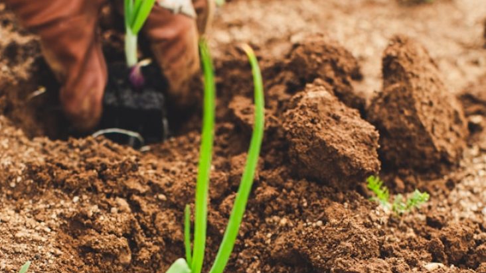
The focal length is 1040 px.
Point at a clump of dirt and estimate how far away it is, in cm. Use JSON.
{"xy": [416, 111], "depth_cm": 57.2}
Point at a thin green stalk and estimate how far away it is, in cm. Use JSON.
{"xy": [243, 183], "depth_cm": 43.0}
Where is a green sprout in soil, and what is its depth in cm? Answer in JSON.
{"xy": [191, 264], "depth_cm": 45.8}
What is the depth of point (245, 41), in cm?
68.0
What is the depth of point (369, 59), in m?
0.675
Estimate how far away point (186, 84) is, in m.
0.637
